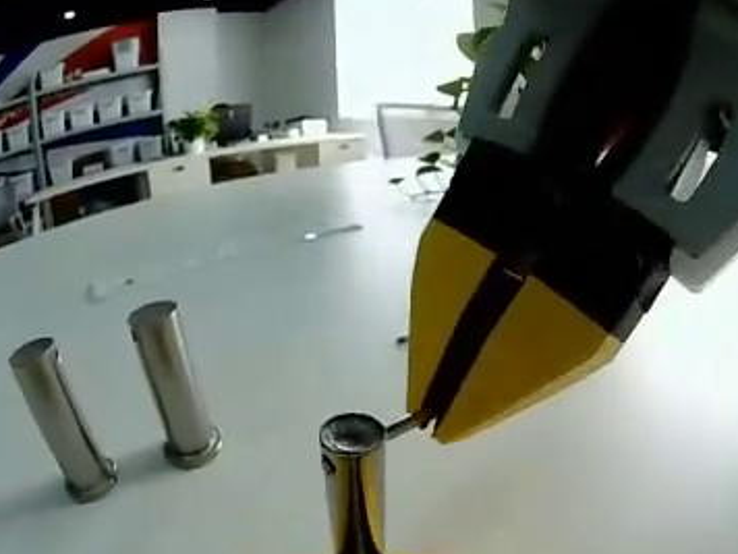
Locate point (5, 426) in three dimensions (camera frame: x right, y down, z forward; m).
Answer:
(-0.202, 0.070, 0.171)

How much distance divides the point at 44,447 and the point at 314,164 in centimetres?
335.3

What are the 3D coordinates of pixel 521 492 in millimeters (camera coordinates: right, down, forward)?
(57, 76, 139)

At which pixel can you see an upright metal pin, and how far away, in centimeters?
(351, 482), 8.4 centimeters

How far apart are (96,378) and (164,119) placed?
5.300m

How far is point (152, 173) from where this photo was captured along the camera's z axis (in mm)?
2484

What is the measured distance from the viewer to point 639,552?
0.350 ft

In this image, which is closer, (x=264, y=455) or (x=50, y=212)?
(x=264, y=455)

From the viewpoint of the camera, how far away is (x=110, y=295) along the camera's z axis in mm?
339

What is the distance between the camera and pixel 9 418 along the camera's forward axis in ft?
0.583

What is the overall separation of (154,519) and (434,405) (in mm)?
111

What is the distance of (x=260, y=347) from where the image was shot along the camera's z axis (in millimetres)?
245

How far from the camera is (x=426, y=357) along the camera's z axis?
10.0cm

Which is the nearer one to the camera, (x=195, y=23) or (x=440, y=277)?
(x=440, y=277)

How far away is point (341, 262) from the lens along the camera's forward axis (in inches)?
14.98

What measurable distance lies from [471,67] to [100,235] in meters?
3.027

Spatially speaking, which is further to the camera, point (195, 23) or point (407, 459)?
point (195, 23)

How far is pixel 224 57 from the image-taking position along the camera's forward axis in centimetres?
491.9
